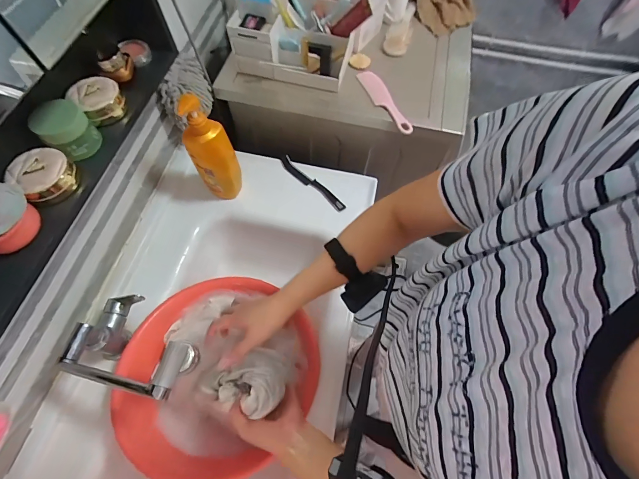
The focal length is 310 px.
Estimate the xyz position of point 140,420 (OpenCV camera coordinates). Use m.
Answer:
(-0.304, 0.307, 0.535)

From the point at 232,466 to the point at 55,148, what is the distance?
53.8 centimetres

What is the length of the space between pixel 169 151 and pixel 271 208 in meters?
0.29

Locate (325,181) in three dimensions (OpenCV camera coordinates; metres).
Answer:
(0.015, -0.141, 0.771)

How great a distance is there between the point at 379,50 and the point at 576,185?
75.4 centimetres

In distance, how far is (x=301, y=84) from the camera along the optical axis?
0.74 m

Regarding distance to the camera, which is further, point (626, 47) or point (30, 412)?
point (626, 47)

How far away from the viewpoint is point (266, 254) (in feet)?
2.56

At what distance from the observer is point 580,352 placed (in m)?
0.18

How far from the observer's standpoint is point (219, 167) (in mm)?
650

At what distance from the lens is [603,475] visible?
0.16 metres

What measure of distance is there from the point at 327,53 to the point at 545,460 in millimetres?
803

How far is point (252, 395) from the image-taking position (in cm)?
45.1

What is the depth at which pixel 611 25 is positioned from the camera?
1590 mm

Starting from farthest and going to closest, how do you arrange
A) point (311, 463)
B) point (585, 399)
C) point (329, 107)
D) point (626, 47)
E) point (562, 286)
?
point (626, 47) > point (329, 107) > point (311, 463) > point (562, 286) > point (585, 399)

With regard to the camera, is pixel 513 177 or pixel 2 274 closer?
pixel 513 177

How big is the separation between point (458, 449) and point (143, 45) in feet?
2.28

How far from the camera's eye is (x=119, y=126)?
0.49 metres

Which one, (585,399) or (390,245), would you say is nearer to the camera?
(585,399)

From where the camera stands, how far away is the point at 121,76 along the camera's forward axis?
0.48m

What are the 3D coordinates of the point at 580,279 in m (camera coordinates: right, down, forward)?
(0.157, 0.024, 0.189)

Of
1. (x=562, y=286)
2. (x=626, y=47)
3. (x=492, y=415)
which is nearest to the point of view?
(x=562, y=286)

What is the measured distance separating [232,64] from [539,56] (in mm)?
1826
